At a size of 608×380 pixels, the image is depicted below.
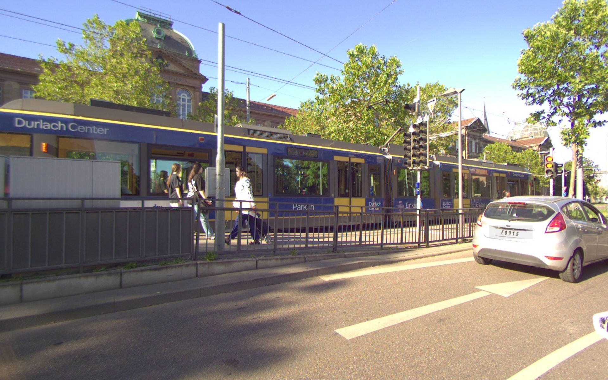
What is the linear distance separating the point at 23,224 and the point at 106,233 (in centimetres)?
84

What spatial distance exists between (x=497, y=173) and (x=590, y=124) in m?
4.87

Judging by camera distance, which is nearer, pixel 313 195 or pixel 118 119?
pixel 118 119

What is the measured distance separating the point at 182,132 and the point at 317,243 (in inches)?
180

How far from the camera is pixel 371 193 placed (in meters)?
12.3

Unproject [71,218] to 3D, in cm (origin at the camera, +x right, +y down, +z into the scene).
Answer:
(-301, 33, 399)

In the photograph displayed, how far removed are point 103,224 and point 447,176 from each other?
14650 millimetres

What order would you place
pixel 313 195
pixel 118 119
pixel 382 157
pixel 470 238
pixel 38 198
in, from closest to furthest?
pixel 38 198 < pixel 470 238 < pixel 118 119 < pixel 313 195 < pixel 382 157

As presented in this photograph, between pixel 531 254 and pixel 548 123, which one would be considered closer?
pixel 531 254

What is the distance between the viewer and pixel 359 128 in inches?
915

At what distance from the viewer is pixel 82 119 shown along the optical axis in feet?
23.1

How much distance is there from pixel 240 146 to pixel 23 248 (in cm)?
600

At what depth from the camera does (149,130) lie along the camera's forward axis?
7.82 metres

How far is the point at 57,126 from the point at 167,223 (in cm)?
440

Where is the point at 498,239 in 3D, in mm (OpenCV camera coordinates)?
(3587, 842, 5823)

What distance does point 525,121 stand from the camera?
19.1 meters

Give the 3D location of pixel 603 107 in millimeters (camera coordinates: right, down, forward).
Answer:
(14526, -3979, 15231)

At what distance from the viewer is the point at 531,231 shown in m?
5.46

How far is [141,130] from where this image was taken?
7.75 m

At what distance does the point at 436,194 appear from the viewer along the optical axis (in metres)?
15.0

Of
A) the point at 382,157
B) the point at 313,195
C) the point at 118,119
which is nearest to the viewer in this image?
the point at 118,119

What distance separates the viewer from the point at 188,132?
834cm

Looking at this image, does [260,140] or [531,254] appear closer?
[531,254]
